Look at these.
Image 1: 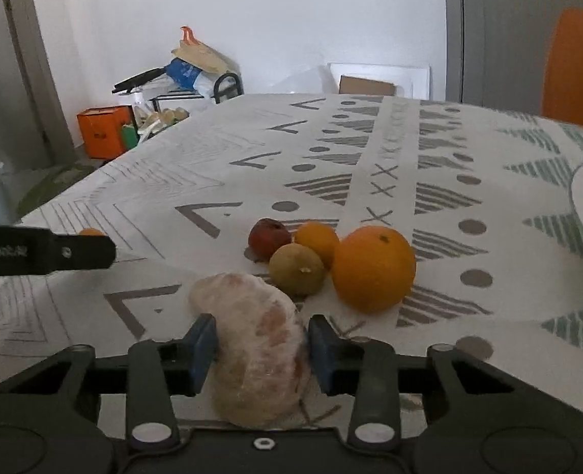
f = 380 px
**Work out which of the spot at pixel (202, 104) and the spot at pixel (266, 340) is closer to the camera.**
the spot at pixel (266, 340)

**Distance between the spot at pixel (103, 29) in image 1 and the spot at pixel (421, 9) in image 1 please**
1.86m

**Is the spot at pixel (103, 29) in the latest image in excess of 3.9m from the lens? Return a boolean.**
false

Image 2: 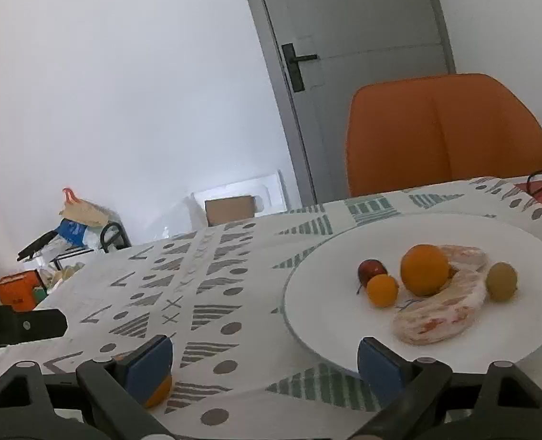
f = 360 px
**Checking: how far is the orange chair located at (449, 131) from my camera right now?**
0.71m

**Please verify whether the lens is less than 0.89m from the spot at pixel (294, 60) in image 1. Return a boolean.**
false

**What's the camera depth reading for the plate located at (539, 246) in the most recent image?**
0.22m

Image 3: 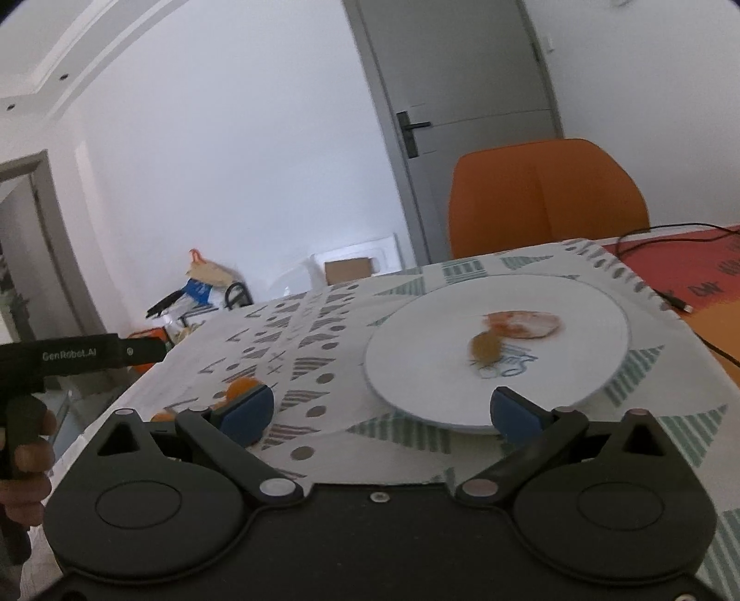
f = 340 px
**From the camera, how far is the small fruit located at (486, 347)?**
0.27m

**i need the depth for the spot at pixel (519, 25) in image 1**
1.16m

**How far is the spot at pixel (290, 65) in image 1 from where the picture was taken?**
1.69m

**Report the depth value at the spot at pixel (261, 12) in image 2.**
1.47m

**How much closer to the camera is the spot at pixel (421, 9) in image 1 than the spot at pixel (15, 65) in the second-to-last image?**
0.31m

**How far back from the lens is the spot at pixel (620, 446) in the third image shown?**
0.06m

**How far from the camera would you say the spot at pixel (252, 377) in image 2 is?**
0.23m

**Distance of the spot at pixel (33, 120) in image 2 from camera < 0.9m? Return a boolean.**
false

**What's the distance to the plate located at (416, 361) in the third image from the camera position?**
0.29m

